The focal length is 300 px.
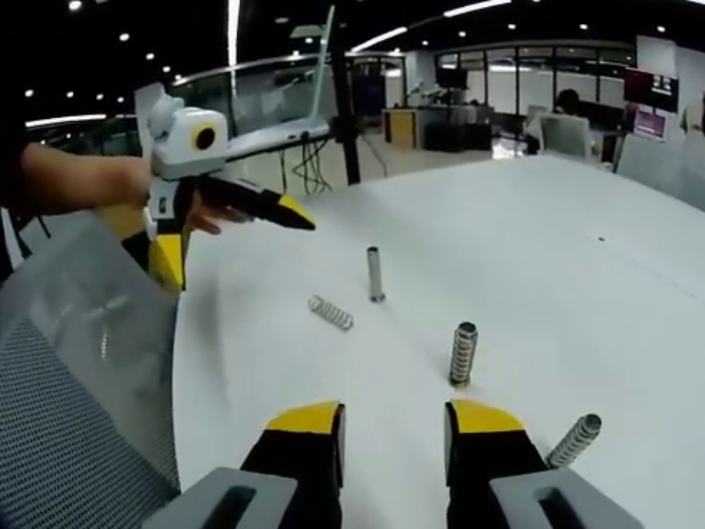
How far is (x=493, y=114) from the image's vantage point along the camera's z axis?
4.616m

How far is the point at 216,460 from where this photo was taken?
167 millimetres

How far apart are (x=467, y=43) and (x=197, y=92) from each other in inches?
208.60

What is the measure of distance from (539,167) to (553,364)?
80.6 centimetres

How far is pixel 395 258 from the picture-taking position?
1.252 feet

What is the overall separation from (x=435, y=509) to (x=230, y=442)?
0.483 ft

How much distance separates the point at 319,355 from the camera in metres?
0.252

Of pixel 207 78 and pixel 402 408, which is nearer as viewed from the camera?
pixel 402 408

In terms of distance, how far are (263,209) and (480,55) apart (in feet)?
21.222

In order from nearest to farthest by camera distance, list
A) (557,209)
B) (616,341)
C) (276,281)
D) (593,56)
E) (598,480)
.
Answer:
1. (598,480)
2. (616,341)
3. (276,281)
4. (557,209)
5. (593,56)

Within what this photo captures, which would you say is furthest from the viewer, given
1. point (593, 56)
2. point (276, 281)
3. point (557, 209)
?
point (593, 56)

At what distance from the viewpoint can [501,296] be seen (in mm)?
284

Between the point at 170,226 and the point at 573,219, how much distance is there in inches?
22.90

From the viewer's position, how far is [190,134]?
0.223 metres

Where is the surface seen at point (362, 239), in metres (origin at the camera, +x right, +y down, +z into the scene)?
(0.014, -0.037, 0.443)

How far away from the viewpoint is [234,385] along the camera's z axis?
23.0cm

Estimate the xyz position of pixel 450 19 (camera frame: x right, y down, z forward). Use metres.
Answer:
(1.662, -4.639, 4.105)

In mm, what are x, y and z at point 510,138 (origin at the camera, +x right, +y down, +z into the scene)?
(2754, -2283, 4560)

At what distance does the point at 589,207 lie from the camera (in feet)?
1.554

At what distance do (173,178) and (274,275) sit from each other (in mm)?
184

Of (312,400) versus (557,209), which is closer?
(312,400)

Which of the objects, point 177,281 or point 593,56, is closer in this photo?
point 177,281

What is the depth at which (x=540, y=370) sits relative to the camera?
0.196 meters
